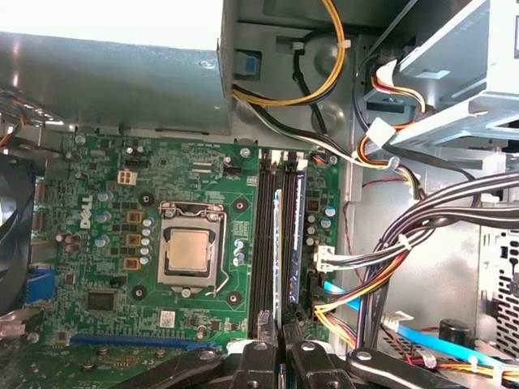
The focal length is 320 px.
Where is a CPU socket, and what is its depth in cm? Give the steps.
Position in the image: (193, 227)
Opposite edges: (191, 292), (195, 203)
Size in the image = √((195 − 191)² + (292 − 203)²) = 89 px
Real size ≈ 7.2 cm
Depth = focal length × real size / size in the image = 320 × 7.2 / 89 = 25.9 cm
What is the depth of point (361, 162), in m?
0.256
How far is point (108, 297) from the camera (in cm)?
25.2
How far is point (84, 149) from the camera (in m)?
0.256
